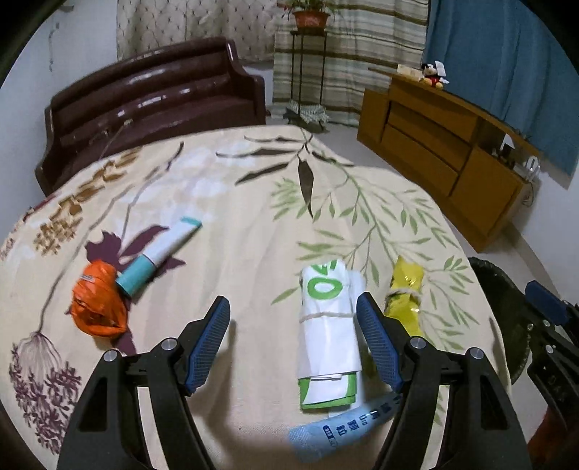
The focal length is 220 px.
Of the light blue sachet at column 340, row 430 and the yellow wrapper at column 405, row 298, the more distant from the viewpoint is the yellow wrapper.
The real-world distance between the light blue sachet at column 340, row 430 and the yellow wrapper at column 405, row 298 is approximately 89 mm.
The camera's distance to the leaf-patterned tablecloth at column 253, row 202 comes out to 205 mm.
